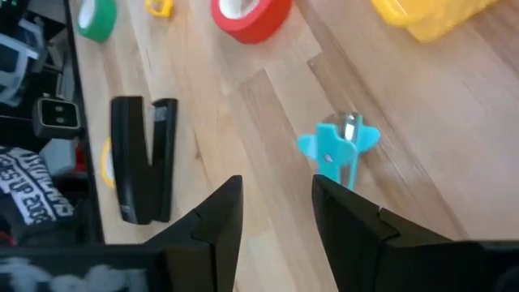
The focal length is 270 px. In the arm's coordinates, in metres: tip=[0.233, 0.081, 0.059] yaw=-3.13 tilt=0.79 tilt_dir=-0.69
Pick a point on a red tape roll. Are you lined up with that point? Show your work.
Red tape roll: pixel (251, 28)
Spot straight below the gripper: (341, 186)
Offset right in the image: about -0.055 m
Offset up in the image: about 0.112 m
Image right, in the arm's axes = (cos(yaw), sin(yaw)) = (cos(-3.13), sin(-3.13)) = (-1.000, -0.012)
Image up, in the arm's axes = (-sin(yaw), cos(yaw)) = (0.012, -1.000)
Move = offset right * image right + offset up * image up = -0.055 * (-1.000, -0.012) + 0.112 * (0.012, -1.000) = (0.056, -0.111) m
Target = tip + move = (0.233, 0.081) + (0.056, -0.111) = (0.289, -0.030) m
Distance to move = sqrt(0.056^2 + (-0.111)^2) = 0.124 m
Lined up (within 0.02 m)? 0.124 >= 0.02, so no
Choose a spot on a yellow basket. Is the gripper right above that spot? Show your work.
Yellow basket: pixel (427, 16)
Spot straight below the gripper: (341, 186)
Offset right in the image: about 0.051 m
Offset up in the image: about 0.091 m
Image right, in the arm's axes = (cos(yaw), sin(yaw)) = (cos(-3.13), sin(-3.13)) = (-1.000, -0.012)
Image up, in the arm's axes = (-sin(yaw), cos(yaw)) = (0.012, -1.000)
Move = offset right * image right + offset up * image up = 0.051 * (-1.000, -0.012) + 0.091 * (0.012, -1.000) = (-0.050, -0.092) m
Target = tip + move = (0.233, 0.081) + (-0.050, -0.092) = (0.183, -0.011) m
Distance to move = sqrt((-0.050)^2 + (-0.092)^2) = 0.105 m
Lined up (within 0.02 m)? 0.105 >= 0.02, so no
